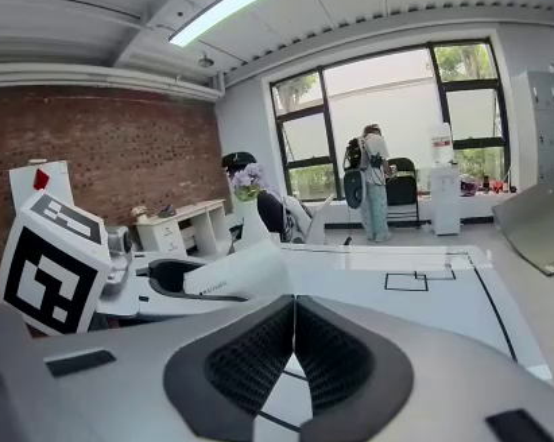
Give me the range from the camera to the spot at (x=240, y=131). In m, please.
3.39
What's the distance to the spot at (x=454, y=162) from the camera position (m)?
1.77
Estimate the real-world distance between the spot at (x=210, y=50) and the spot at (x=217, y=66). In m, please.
0.52
